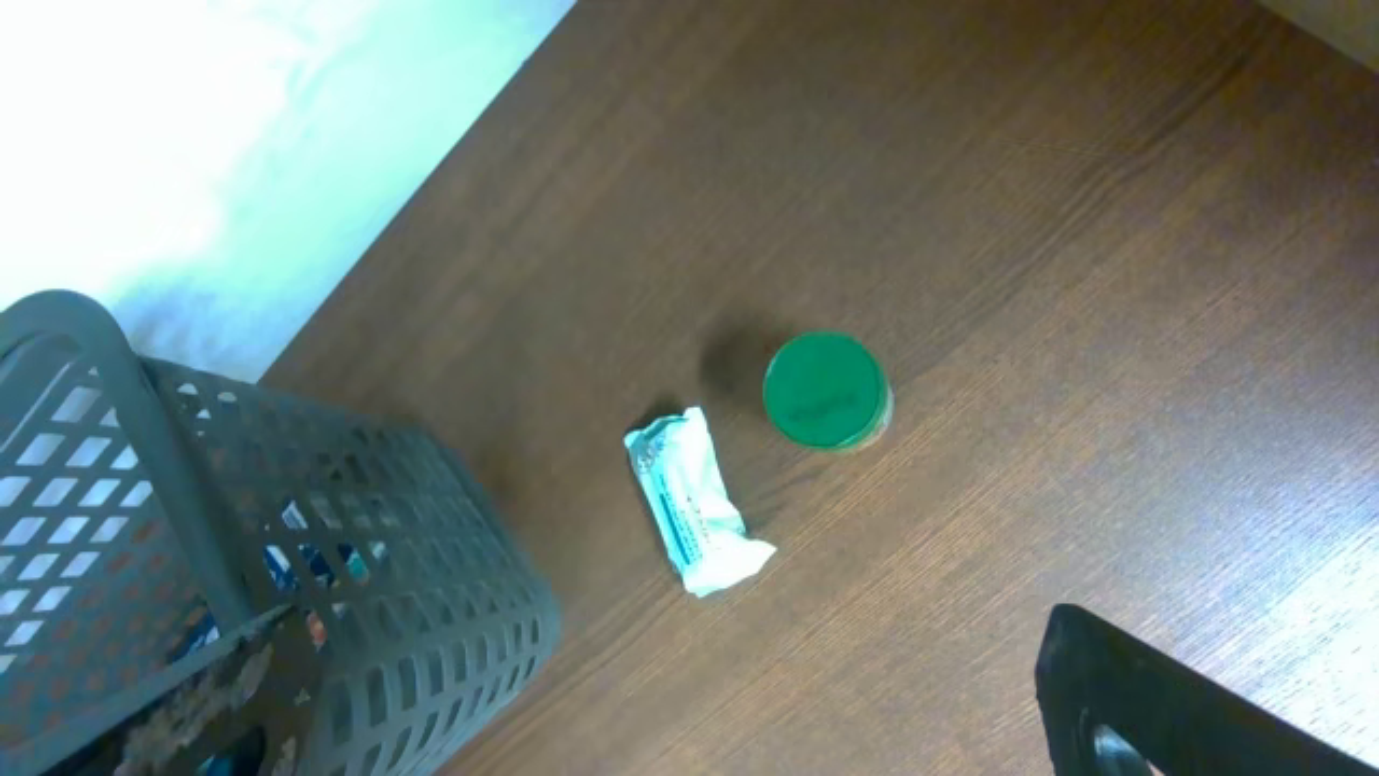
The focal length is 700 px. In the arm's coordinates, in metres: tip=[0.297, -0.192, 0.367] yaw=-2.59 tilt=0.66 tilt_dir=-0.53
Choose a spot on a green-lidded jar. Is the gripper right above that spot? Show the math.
Green-lidded jar: at (826, 391)
Going straight down, the gripper lands at: (889, 520)
Gap right in the picture ≈ -0.025 m
Gap up in the picture ≈ 0.074 m
Picture right, in the arm's axes = (cos(yaw), sin(yaw)) = (cos(-2.59), sin(-2.59)) = (-0.852, -0.524)
Picture up, in the arm's axes = (-sin(yaw), cos(yaw)) = (0.524, -0.852)
Move = gap right × picture right + gap up × picture up = -0.025 × (-0.852, -0.524) + 0.074 × (0.524, -0.852) = (0.060, -0.050) m
Goal = tip + move = (0.297, -0.192) + (0.060, -0.050) = (0.357, -0.242) m
Distance to move = √(0.060² + (-0.050)²) = 0.078 m
Lined up (within 0.02 m)? 0.078 ≥ 0.02, so no
